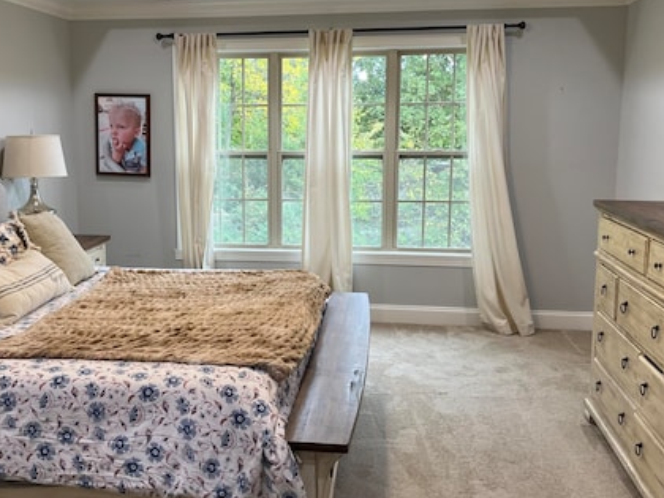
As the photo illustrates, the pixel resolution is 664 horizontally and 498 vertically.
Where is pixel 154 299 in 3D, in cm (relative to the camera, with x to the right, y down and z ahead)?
(-83, 24, 320)

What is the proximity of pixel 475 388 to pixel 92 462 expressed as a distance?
238 cm

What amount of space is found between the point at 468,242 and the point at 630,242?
2171mm

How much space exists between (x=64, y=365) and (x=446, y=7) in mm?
3600

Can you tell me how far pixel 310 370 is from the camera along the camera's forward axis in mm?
2761

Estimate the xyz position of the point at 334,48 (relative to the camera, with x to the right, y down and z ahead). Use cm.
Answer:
(1, -139, 479)

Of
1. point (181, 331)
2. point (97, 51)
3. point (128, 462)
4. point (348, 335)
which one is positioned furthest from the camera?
point (97, 51)

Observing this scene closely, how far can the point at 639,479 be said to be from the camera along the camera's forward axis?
2855 mm

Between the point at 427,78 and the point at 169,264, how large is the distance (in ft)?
7.68

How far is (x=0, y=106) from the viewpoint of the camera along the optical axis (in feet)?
13.2

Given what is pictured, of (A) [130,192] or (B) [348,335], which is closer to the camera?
(B) [348,335]

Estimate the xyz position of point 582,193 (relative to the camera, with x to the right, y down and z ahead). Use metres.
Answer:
(1.72, -0.39, 4.99)

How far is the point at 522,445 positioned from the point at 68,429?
6.88 feet

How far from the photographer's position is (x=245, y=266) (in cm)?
522

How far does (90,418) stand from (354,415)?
87 cm

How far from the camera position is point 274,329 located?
107 inches

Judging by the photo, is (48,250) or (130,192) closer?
(48,250)

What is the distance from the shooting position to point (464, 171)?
5.08 metres

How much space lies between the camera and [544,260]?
5.05 metres

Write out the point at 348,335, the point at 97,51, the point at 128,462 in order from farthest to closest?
1. the point at 97,51
2. the point at 348,335
3. the point at 128,462

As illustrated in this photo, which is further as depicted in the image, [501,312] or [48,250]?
[501,312]

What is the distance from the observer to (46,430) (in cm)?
221

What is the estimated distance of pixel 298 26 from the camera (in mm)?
4854
